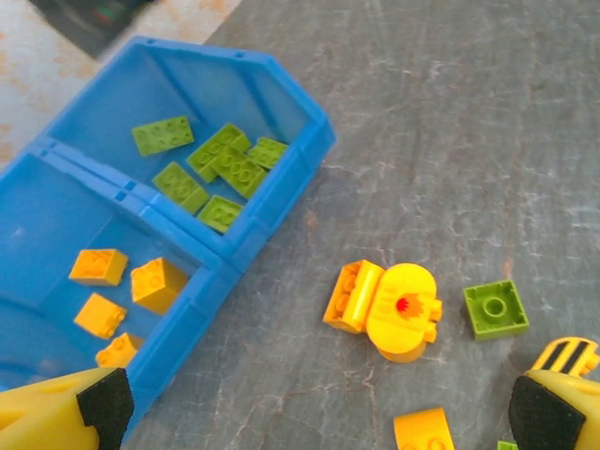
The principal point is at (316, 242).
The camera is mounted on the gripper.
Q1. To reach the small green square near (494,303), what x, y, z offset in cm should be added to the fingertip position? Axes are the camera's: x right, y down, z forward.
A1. (11.6, 0.6, 16.5)

